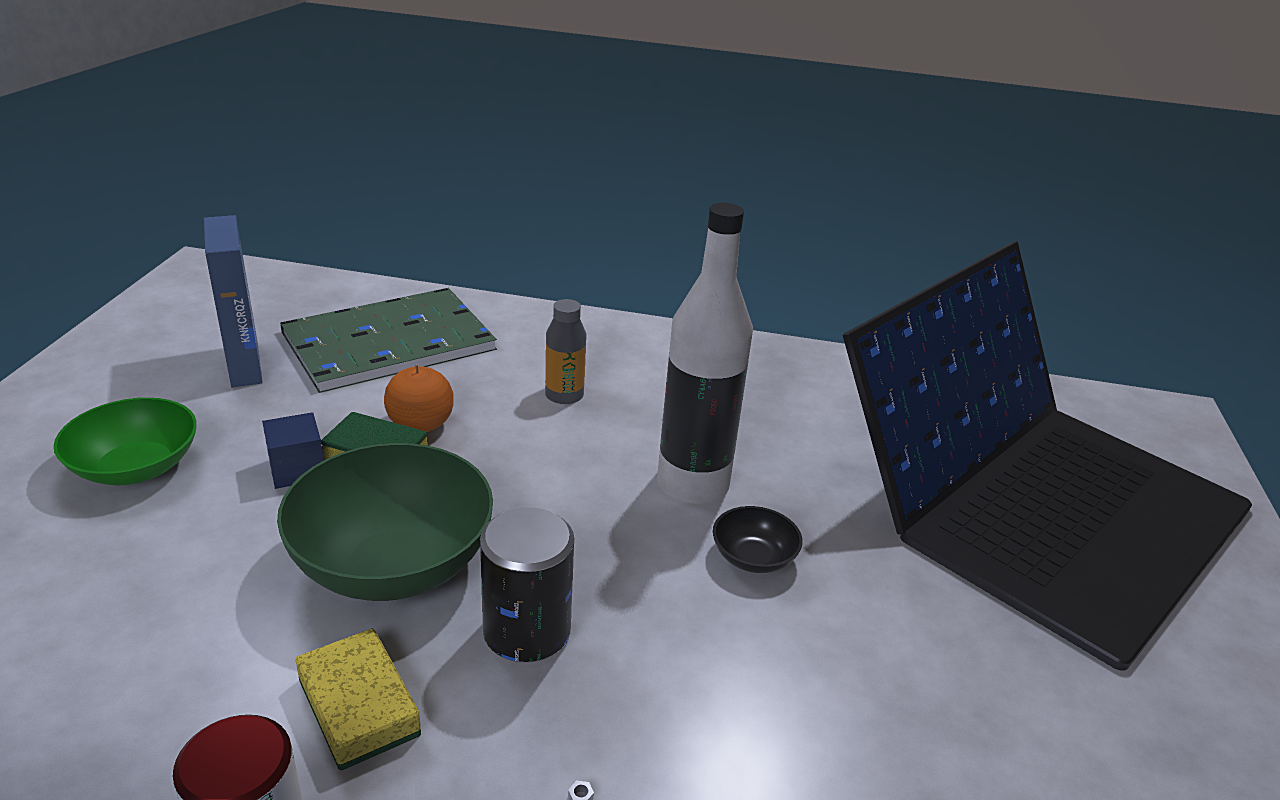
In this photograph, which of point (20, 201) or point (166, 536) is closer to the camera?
point (166, 536)

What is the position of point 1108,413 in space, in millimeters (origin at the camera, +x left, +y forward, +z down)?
(-564, 1193, 16)

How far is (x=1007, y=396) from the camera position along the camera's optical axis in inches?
43.31

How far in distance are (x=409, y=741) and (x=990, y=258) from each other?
0.776m

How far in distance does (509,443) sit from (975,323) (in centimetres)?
51.6

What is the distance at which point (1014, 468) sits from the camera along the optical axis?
3.492 feet

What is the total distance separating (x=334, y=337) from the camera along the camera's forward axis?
1191mm

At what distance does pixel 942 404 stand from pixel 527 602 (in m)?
0.492

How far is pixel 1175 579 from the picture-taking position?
0.936 metres

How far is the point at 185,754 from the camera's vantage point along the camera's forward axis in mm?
585

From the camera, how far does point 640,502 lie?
99.6 cm

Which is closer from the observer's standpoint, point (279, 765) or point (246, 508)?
point (279, 765)

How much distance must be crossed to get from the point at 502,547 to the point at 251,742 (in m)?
0.233

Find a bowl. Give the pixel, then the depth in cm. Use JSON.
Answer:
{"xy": [126, 440], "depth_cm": 101.3}

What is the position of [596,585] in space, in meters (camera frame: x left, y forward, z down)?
(0.039, 0.895, 0.167)

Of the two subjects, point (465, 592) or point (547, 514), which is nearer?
point (547, 514)

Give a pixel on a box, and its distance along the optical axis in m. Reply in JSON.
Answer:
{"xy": [232, 300], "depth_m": 1.060}

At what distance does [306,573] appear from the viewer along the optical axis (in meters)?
0.818

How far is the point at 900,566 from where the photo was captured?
0.943m
